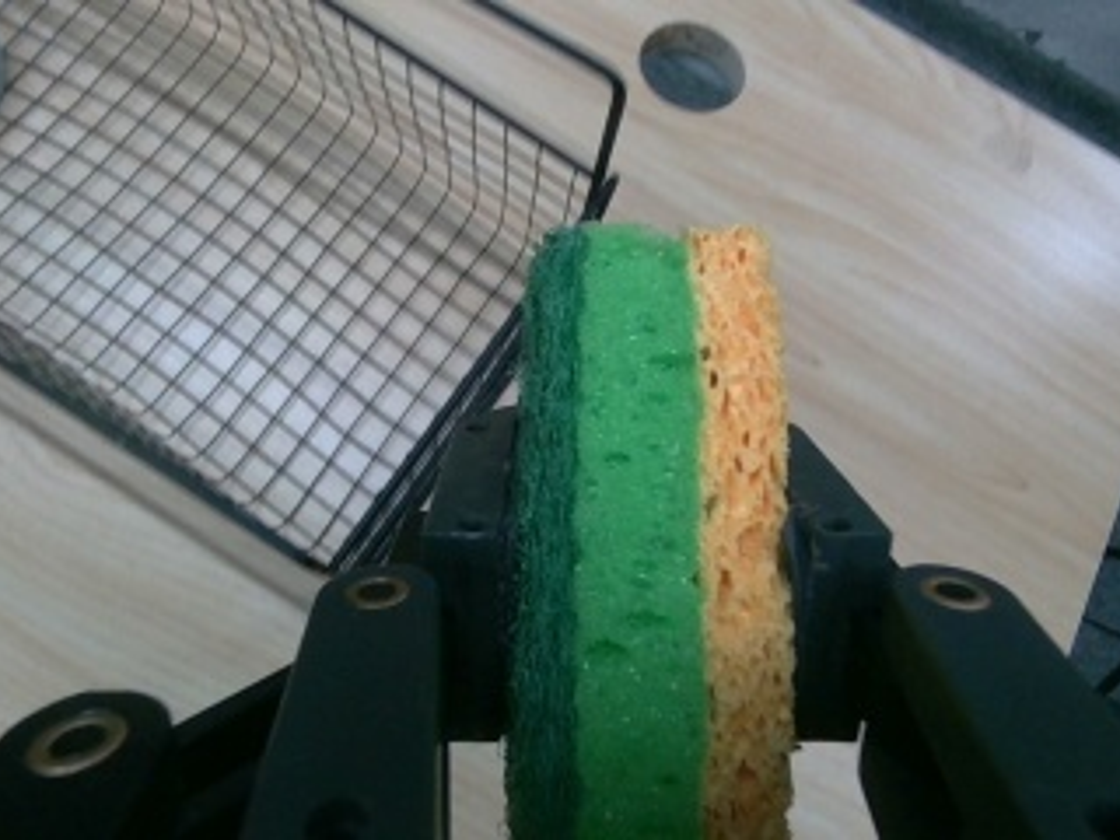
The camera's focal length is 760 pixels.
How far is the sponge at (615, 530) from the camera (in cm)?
7.3
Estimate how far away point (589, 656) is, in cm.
6.9
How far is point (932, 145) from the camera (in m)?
0.35
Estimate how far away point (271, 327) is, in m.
0.28
